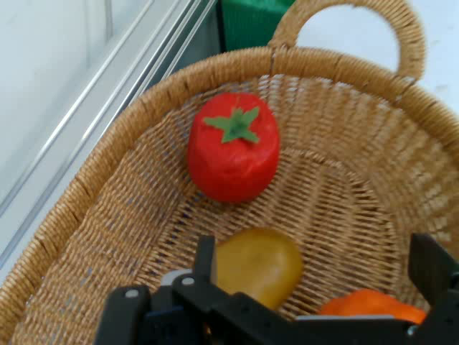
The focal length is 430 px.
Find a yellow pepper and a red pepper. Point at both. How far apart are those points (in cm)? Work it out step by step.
Yellow pepper: pixel (258, 264), depth ≈ 25.4 cm
Red pepper: pixel (232, 145), depth ≈ 28.5 cm
Gap across the image ≈ 7.3 cm
Depth gap = 28.5 − 25.4 = 3.1 cm
Straight-line distance = √(gap across the image² + depth gap²) = √(7.3² + 3.1²) = 7.9 cm
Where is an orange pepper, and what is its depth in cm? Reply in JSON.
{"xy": [366, 307], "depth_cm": 23.0}
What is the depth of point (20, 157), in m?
0.418
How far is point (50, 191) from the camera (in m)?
0.398
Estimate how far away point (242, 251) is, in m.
0.259
